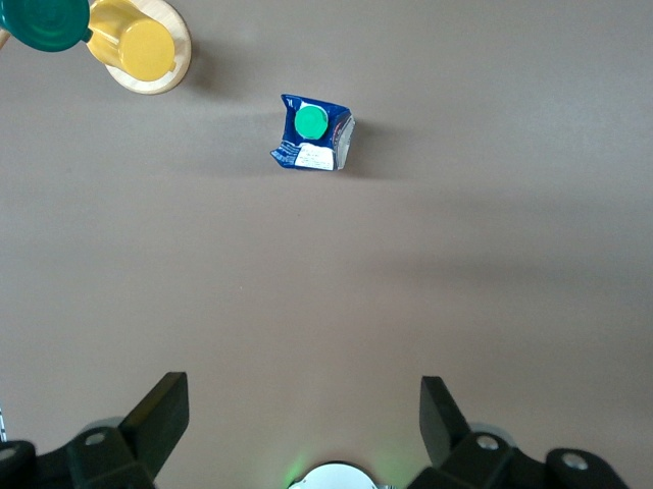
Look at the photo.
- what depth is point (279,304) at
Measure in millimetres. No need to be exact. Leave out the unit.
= 652
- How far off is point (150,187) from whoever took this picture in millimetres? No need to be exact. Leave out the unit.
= 620
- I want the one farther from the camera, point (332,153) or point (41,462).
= point (332,153)
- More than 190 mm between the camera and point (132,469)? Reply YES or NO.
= NO
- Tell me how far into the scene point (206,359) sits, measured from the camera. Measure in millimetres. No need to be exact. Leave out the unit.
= 687
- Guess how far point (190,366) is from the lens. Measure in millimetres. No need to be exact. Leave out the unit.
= 693
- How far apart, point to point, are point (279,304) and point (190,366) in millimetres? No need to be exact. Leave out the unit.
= 203
